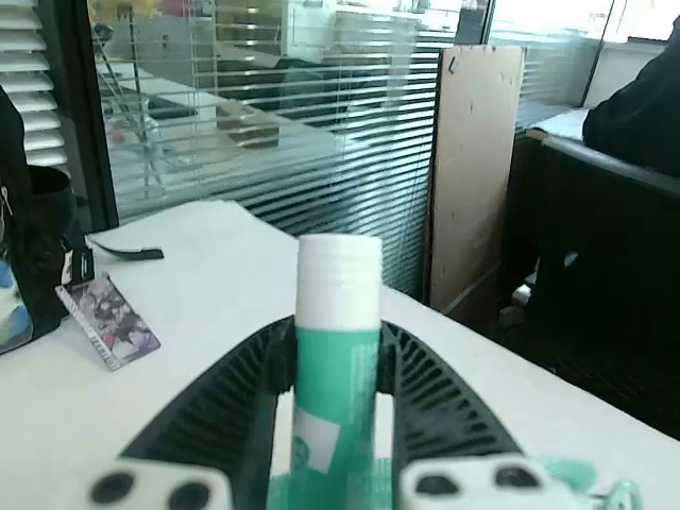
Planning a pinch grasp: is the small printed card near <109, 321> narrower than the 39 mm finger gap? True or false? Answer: false
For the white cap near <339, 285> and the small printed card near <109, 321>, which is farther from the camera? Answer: the small printed card
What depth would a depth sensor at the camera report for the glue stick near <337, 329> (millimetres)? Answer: ~123 mm
